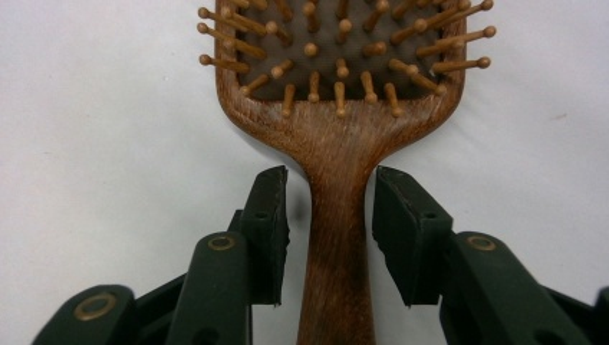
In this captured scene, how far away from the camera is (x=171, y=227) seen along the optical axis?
117 millimetres

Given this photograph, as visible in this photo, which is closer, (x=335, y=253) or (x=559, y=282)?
(x=335, y=253)

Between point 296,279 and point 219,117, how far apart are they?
6.7 cm

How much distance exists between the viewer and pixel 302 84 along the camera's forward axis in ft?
0.293

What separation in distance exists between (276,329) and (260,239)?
61 mm

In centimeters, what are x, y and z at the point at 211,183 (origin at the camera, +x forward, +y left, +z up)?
(11.7, 3.4, -0.4)

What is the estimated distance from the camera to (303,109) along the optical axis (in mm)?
91

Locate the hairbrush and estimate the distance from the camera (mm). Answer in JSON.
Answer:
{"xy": [338, 137], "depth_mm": 90}

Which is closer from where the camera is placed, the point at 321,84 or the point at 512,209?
the point at 321,84

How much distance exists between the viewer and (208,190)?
0.117 m

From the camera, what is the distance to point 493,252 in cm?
6.2

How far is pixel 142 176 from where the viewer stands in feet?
0.388

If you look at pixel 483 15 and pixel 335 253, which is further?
pixel 483 15

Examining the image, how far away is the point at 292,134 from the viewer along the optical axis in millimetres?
91

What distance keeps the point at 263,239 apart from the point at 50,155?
0.343ft

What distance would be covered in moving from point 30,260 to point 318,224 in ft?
0.373

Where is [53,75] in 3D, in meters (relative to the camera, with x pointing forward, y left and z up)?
(0.122, 0.098, 0.039)

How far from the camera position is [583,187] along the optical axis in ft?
0.364
